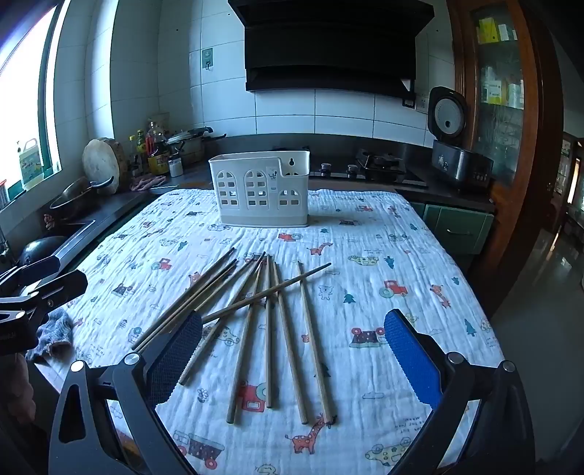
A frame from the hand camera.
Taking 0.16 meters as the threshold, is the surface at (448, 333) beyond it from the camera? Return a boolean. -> true
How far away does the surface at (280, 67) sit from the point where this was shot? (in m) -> That's 0.875 meters.
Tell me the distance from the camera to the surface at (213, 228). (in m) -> The camera is 0.459 meters from the surface at (213, 228).
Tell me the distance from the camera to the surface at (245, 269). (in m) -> I'd estimate 0.340 meters.
